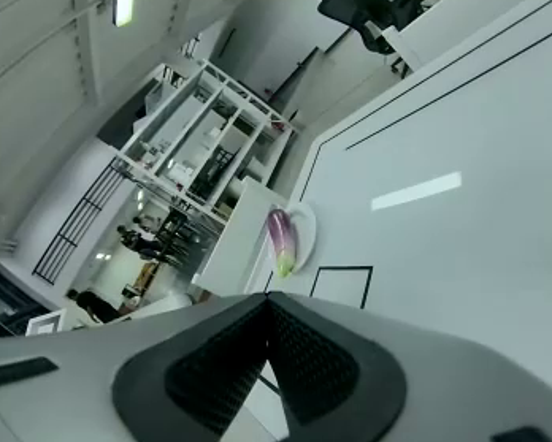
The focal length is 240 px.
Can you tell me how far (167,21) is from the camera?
2665mm

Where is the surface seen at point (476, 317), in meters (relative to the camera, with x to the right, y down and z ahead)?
(0.143, 0.075, 0.144)

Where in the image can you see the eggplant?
(278, 236)

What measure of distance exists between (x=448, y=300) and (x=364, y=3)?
1.897 m

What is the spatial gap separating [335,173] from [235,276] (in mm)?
366

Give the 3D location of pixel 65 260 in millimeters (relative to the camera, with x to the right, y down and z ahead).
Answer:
(-5981, 1379, 5641)

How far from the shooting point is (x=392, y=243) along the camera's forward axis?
0.809ft

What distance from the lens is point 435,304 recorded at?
0.177 m

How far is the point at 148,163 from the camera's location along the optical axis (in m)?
2.412

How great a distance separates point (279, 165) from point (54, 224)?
690.6cm

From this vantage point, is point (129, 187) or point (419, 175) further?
point (129, 187)

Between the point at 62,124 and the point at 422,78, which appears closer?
the point at 422,78

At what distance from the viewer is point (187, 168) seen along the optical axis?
2693 mm

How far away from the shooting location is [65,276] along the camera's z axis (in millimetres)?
5539

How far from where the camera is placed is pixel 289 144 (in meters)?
3.633

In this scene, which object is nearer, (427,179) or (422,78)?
(427,179)

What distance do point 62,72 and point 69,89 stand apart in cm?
31.4

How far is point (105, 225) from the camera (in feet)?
20.846
